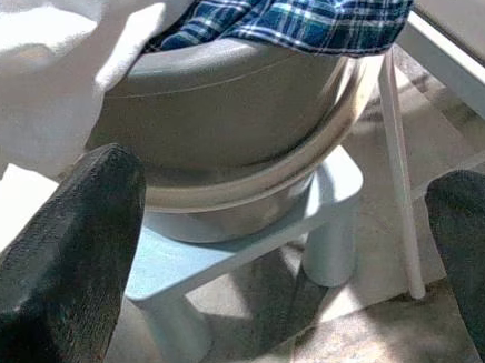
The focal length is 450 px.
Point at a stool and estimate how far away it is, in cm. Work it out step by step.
Pixel: (170, 266)
Edge pixels: (143, 311), (358, 192)
Span in the image = √((358 - 143)² + (311 - 192)²) = 246 px
Physical span ≈ 26.8 cm
Distance from the camera = focal length × physical span / span in the image = 450 × 26.8 / 246 = 49.0 cm
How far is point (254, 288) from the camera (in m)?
0.750
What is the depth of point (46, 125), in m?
0.185
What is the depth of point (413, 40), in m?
0.477
